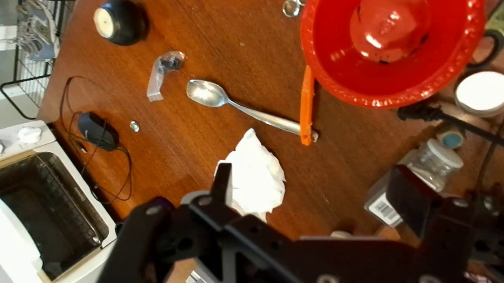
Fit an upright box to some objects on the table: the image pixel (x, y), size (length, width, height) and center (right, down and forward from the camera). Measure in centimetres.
- clear plastic bag: [170, 61], [6.9, 4.3, 5.5], [-13.5, -9.8, 43.9] cm

